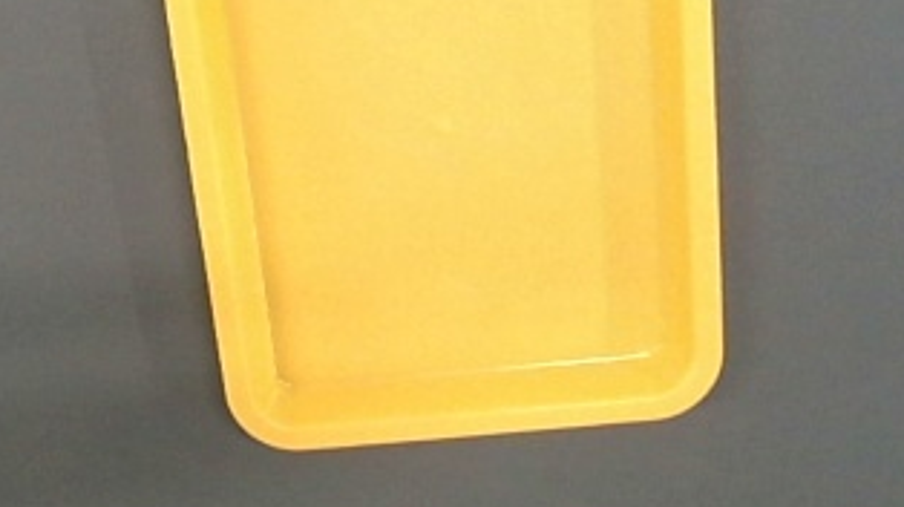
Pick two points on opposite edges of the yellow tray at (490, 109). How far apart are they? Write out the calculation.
True span ≈ 26.3 cm
Endpoints: (187, 143), (711, 85)
Span in pixels = √((711 − 187)² + (143 − 85)²) = 527 px
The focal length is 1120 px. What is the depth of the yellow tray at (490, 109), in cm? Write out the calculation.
Distance from the camera = focal length × true span / span in pixels = 1120 × 26.3 / 527 = 55.9 cm
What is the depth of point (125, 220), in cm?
61.4
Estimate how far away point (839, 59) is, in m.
0.57
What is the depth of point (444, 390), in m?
0.62
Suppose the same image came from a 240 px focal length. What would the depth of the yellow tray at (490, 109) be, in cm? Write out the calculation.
Distance from the camera = focal length × true span / span in pixels = 240 × 26.3 / 527 = 12.0 cm
